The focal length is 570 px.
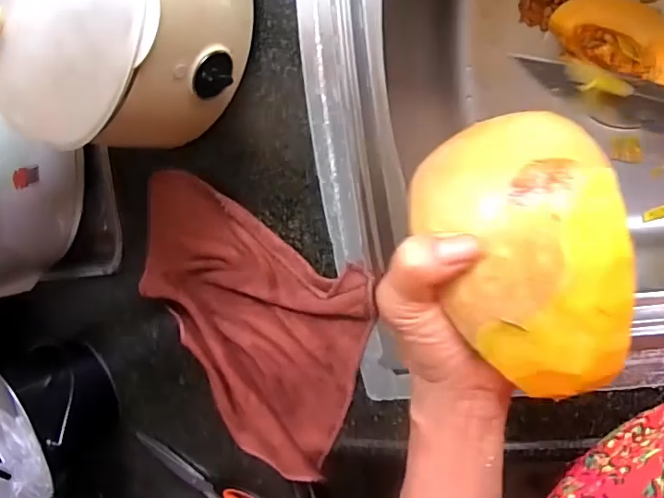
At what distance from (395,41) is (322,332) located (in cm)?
22.8

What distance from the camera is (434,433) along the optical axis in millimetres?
275

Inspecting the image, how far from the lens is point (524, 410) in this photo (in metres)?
0.37

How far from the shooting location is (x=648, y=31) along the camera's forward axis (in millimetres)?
404

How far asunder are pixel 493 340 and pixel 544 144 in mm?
90

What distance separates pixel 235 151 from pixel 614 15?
34.0 cm

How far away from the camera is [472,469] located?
0.28m

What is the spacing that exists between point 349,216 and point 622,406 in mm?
238

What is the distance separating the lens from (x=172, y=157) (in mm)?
500

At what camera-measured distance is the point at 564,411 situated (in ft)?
1.19

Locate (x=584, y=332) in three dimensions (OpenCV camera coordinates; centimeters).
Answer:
(10.7, 3.7, 22.5)

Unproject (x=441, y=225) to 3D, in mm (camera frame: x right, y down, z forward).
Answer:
(47, -10, 242)

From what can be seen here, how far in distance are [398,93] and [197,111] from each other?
15.6 cm

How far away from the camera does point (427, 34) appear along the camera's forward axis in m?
0.47

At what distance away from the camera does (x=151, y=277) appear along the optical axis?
503 millimetres

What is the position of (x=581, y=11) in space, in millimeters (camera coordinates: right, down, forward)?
(199, -203, 415)

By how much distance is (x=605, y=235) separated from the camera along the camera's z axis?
219 millimetres
